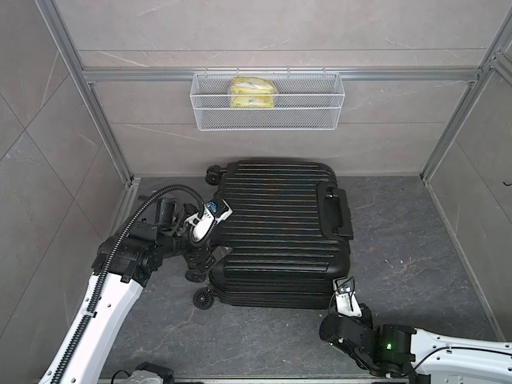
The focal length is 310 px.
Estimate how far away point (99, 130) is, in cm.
106.5
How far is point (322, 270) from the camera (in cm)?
73.9
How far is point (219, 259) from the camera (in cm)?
62.4
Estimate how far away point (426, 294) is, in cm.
93.0
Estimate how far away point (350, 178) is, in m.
1.224
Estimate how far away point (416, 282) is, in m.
0.953
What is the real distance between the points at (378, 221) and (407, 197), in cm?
17.4
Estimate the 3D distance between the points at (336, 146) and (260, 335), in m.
0.712
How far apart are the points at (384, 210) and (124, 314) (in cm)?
94.0
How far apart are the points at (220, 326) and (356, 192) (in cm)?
68.4
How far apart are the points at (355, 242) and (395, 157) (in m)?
0.401
